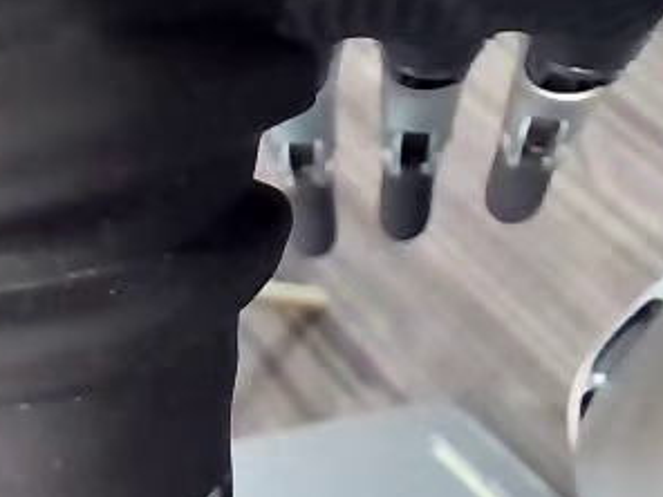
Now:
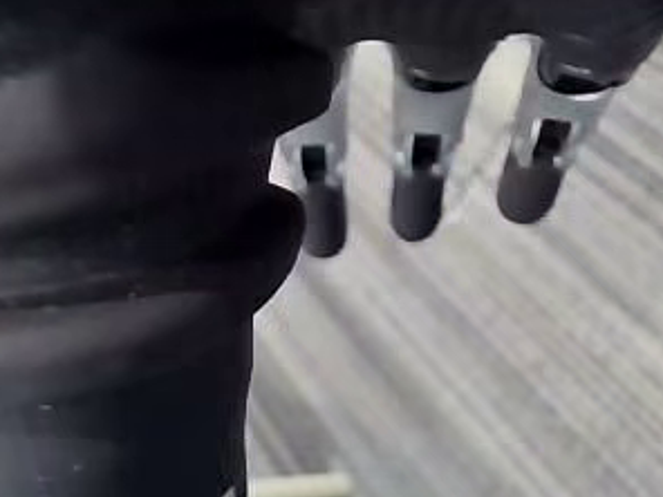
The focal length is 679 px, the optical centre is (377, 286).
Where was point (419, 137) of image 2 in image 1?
on the gripper
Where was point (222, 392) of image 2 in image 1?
on the gripper
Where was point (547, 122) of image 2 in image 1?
on the gripper
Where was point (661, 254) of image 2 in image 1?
hidden
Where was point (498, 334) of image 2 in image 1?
[442, 174]
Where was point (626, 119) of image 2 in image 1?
hidden
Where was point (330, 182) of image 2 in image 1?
on the gripper
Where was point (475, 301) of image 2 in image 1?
hidden
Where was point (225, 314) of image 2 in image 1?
on the gripper
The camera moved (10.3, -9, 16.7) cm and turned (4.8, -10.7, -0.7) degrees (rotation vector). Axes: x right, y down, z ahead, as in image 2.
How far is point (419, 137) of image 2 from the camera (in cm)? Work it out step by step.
Same point in image 1: it moves with the camera, so can't triangulate
Estimated depth ≈ 15.4 cm
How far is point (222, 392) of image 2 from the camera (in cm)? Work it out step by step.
Same point in image 1: it moves with the camera, so can't triangulate
Estimated depth ≈ 7.0 cm
